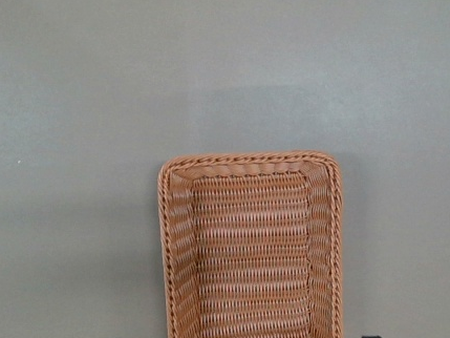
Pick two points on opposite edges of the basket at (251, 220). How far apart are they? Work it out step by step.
True size: about 24.0 cm
Opposite edges: (166, 276), (341, 268)
Size in the image = sqrt((341 - 166)^2 + (276 - 268)^2) = 175 px
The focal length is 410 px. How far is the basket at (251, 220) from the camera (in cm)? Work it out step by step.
Distance from the camera = focal length * true size / size in the image = 410 * 24.0 / 175 = 56.2 cm
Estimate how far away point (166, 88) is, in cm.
57.8
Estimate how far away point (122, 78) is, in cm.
57.4
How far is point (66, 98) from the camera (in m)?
0.57
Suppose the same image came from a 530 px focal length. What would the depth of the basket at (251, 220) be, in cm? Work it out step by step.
Distance from the camera = focal length * true size / size in the image = 530 * 24.0 / 175 = 72.7 cm
